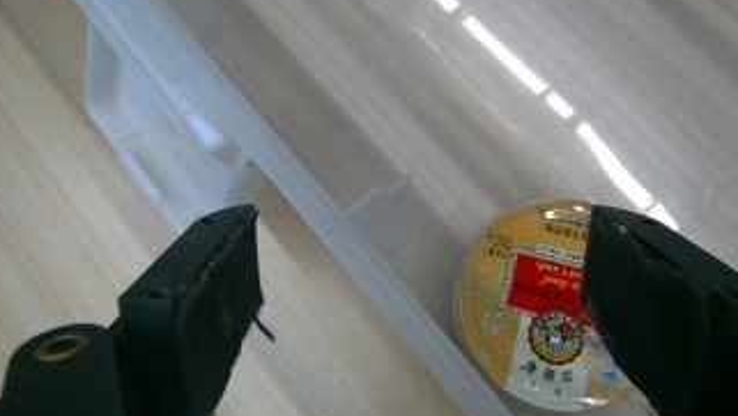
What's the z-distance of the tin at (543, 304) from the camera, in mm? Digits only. 161
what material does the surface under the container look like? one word Wood
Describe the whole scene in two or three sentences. A wrist or gripper camera looks down at a clear plastic container with a round, decorated tin inside it. Two dark gripper fingers come in from the lower left and right, the right one covering part of the tin. A pale wood-grain surface shows beneath the container, and bright reflections run across the plastic.
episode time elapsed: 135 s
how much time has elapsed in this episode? 135 s have elapsed.
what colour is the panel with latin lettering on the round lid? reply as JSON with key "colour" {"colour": "red"}
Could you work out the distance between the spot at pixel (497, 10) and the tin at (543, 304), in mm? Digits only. 127
